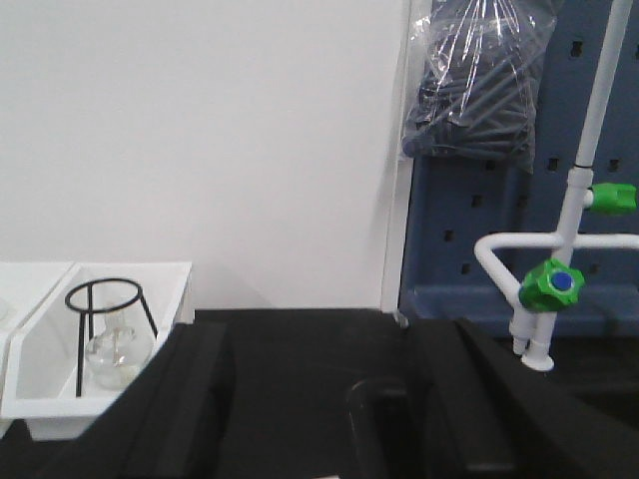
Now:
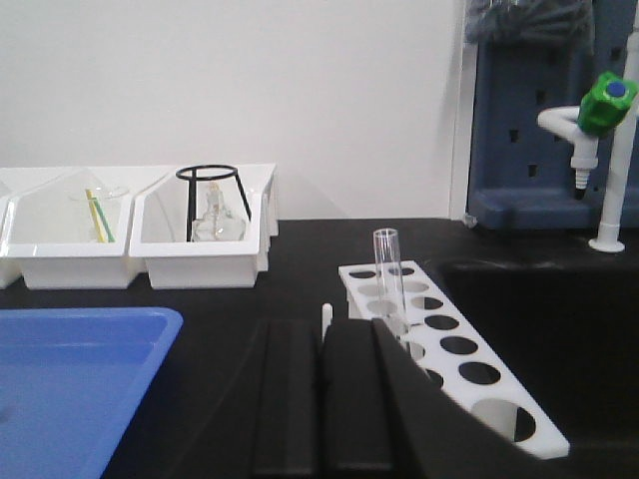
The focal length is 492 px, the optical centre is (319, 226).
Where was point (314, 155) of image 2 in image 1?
[237, 243]
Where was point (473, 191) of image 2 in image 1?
[406, 288]
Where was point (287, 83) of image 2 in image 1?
[208, 167]
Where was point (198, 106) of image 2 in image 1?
[103, 186]
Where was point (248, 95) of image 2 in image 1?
[162, 178]
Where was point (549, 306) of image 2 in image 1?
hidden
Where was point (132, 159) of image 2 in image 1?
[21, 241]
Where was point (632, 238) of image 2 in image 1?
[562, 349]
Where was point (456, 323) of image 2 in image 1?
out of view
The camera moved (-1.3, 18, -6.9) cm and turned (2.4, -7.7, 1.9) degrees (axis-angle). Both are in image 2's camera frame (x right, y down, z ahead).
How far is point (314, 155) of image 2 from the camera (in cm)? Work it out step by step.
Same point in image 1: (237, 243)
Lens distortion: small
Without the rotation = (237, 243) rotated by (-2.4, 7.7, -1.9) degrees = (305, 265)
Parallax in y = 265 − 155 = 110 px
Pixels from centre = 265 − 226 = 39 px
Depth = (focal length × move down − pixels from centre × move ahead) / parallax = (492 × 18 − 39 × (-6.9)) / 110 = (8856 − (-269.1)) / 110 = 9125.1 / 110 = 83.0 cm
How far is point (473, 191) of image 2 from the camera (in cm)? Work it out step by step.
Same point in image 1: (406, 288)
Lens distortion: small
Without the rotation = (406, 288) rotated by (-2.4, 7.7, -1.9) degrees = (480, 307)
Parallax in y = 307 − 191 = 116 px
Pixels from centre = 307 − 226 = 81 px
Depth = (focal length × move down − pixels from centre × move ahead) / parallax = (492 × 18 − 81 × (-6.9)) / 116 = (8856 − (-558.9)) / 116 = 9414.9 / 116 = 81.2 cm
